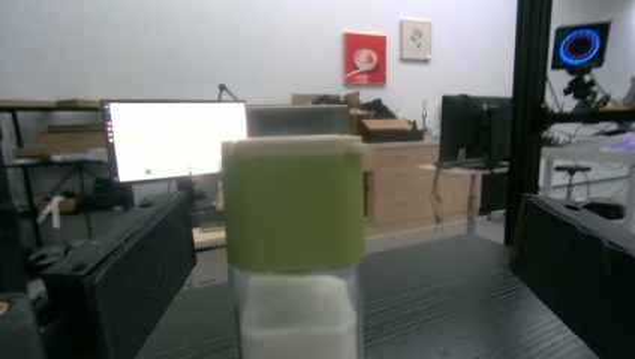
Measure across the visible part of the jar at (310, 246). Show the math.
Real span ≈ 5.8 cm
Edges: (226, 248), (364, 246)
Apparent span = √((364 - 226)² + (248 - 246)²) = 138 px
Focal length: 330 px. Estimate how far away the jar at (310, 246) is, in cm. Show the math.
Distance from the camera = focal length · real span / apparent span = 330 · 5.8 / 138 = 13.9 cm
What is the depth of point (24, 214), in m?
2.355
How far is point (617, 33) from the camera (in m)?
4.091
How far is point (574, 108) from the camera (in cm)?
107.8
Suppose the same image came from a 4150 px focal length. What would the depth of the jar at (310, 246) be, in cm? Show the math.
Distance from the camera = focal length · real span / apparent span = 4150 · 5.8 / 138 = 174.4 cm
